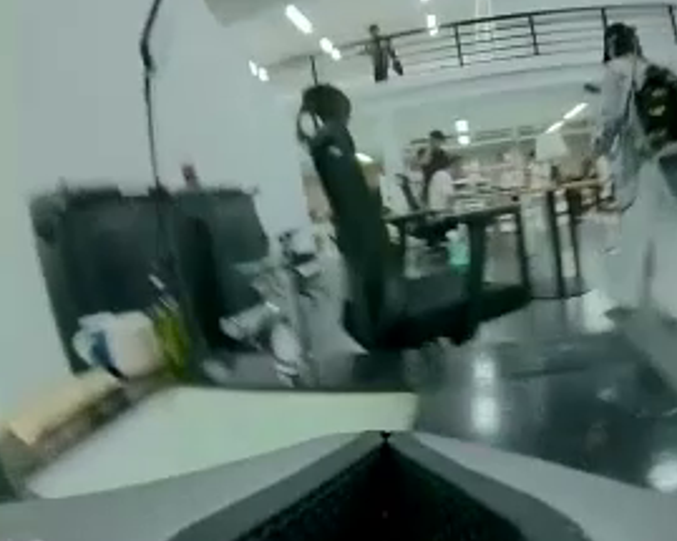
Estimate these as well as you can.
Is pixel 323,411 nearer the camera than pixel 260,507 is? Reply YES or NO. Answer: NO
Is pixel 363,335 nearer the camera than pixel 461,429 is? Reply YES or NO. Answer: NO
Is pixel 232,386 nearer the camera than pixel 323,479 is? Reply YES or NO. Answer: NO
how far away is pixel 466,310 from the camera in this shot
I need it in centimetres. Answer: About 103.9 cm
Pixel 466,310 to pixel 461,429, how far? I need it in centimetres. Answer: About 71.8 cm
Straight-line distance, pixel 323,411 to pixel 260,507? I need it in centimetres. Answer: About 44.2 cm
